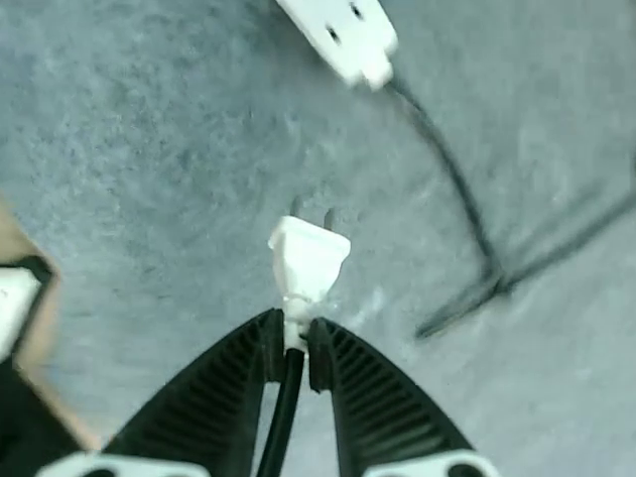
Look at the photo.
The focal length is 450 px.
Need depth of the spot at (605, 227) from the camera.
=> 0.218 m from the camera.
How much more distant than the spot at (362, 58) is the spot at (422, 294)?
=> 0.046 m behind.
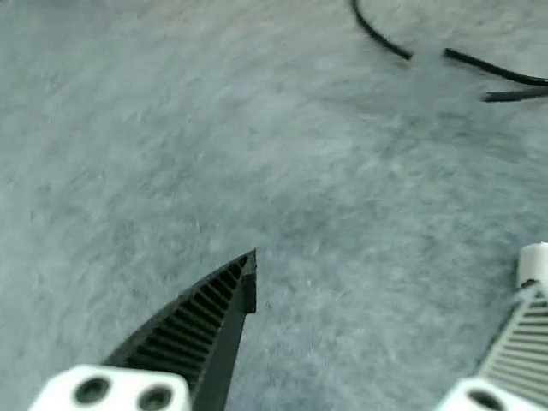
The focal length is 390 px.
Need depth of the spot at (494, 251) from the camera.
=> 0.192 m from the camera.
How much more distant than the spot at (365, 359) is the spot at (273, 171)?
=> 0.049 m behind.
